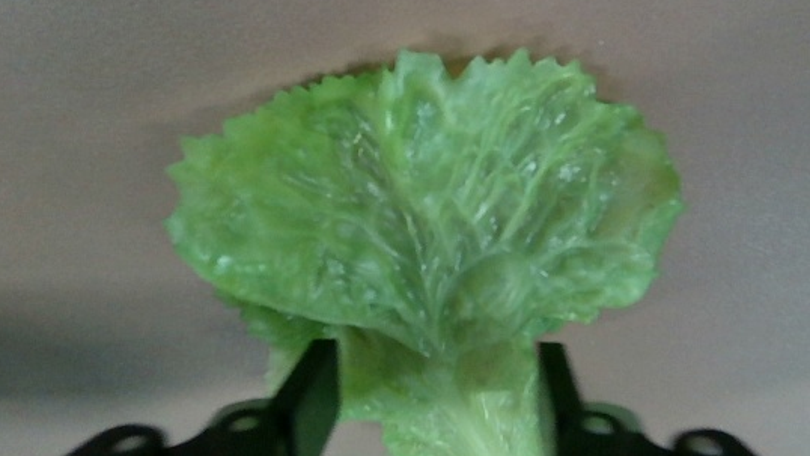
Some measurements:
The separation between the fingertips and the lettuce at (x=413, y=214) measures 6.2 centimetres.
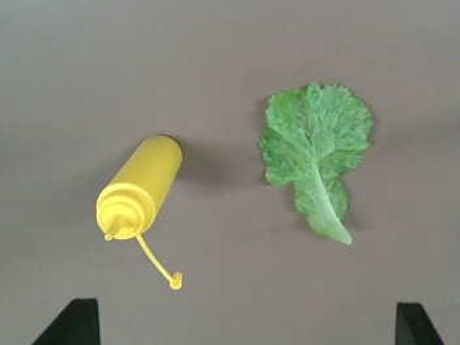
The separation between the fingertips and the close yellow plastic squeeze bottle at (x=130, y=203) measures 24.1 centimetres.
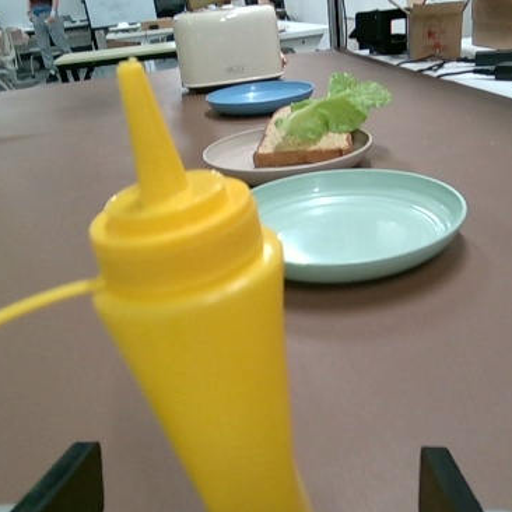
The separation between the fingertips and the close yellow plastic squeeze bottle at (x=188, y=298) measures 7.7 centimetres.
